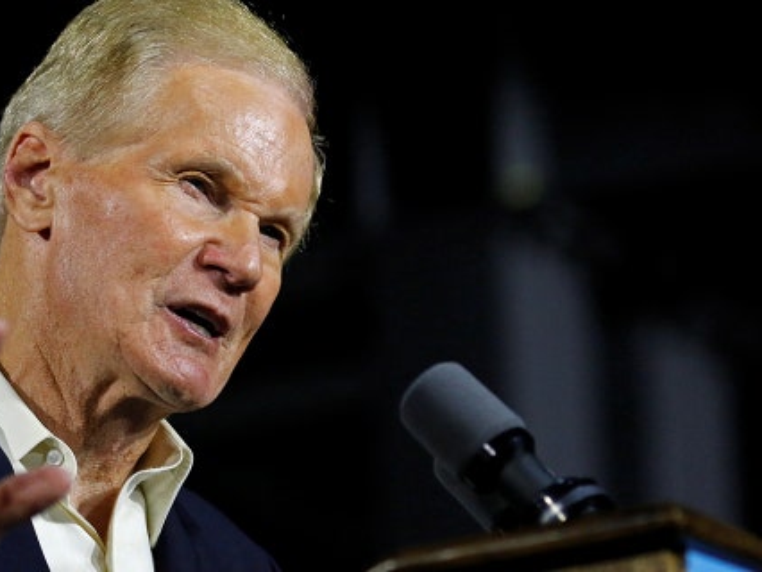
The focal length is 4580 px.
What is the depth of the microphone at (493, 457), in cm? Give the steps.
Opposite edges: (418, 375), (582, 517)
Physical size parallel to the image plane ≈ 11.4 cm
Apparent size = √((582 − 418)² + (517 − 375)²) = 217 px
Distance from the camera = focal length × physical size ÷ apparent size = 4580 × 11.4 ÷ 217 = 240.6 cm
